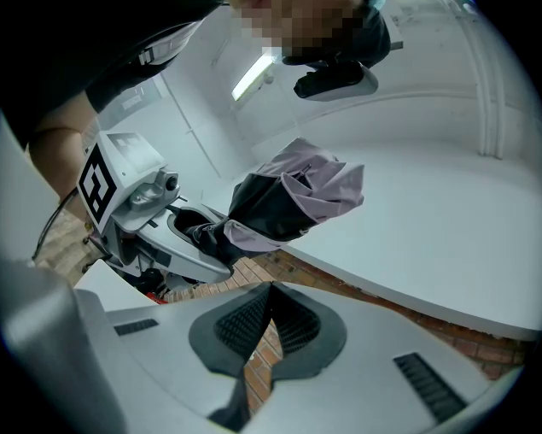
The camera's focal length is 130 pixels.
Operator: What depth does the camera see the surface at 294,272 at?
Robot: 24.9 in.
Operator: distance from camera to the surface at 375,268?
Robot: 13.3 in.
Operator: depth from camera for the surface at 212,207
Robot: 75.3 in.
Operator: In this picture, how far from the camera is the surface at 206,194?
Robot: 105.1 in.
Operator: What's farther from the viewpoint: the surface at 375,157 or the surface at 201,201?
Robot: The surface at 201,201.
Operator: What is the true 3D distance from the surface at 375,268 to the surface at 201,201?
Robot: 118.5 in.
Operator: Tell me how far it is between the surface at 294,272 and the surface at 212,207.
Robot: 67.2 in.
Operator: The surface at 375,157 from the surface at 307,255, distance?
Robot: 41.8 in.
